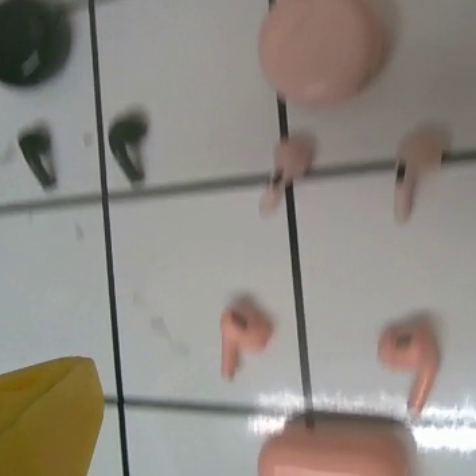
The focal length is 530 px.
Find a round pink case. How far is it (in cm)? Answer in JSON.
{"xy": [322, 39], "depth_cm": 19.8}
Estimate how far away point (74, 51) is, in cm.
27.0
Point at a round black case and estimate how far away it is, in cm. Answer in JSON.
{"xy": [23, 36], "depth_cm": 26.0}
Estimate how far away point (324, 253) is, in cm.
21.8
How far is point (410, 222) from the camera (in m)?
0.205
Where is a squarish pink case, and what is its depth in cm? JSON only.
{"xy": [335, 465], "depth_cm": 20.2}
